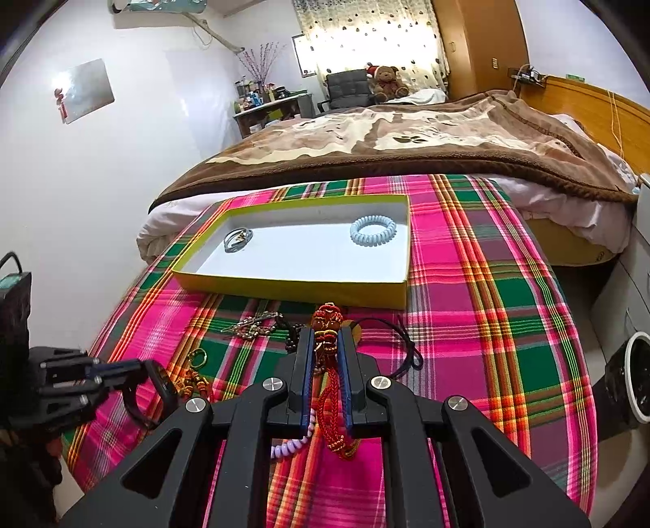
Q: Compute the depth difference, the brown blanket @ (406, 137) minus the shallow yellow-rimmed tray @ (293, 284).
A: 59.8 cm.
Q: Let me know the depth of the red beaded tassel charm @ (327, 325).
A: 13.3 cm.
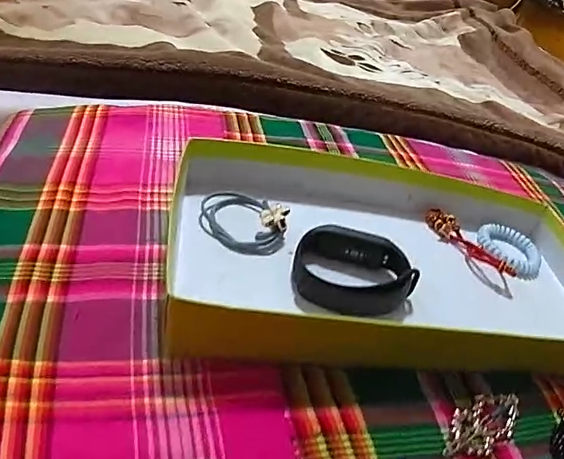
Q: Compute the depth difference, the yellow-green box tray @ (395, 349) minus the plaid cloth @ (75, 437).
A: 5.1 cm.
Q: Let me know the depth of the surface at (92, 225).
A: 26.4 cm.
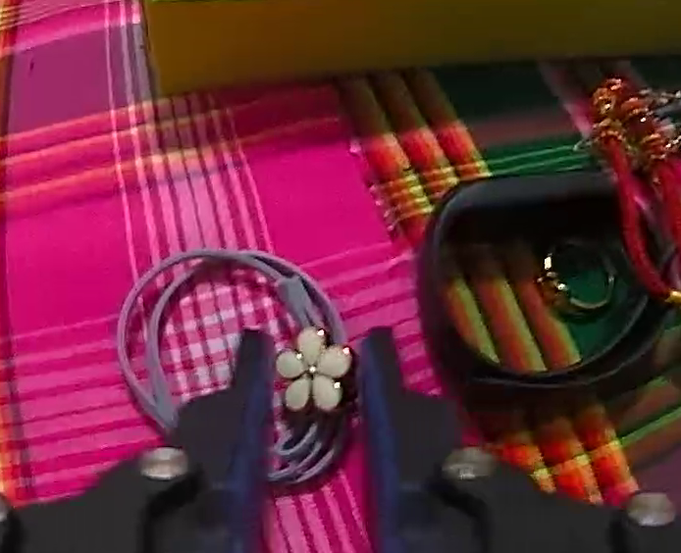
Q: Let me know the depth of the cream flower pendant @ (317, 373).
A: 12.3 cm.
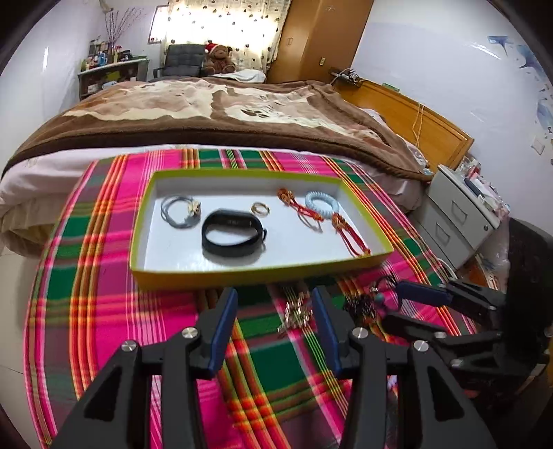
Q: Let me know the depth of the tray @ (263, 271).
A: 17.4 cm.
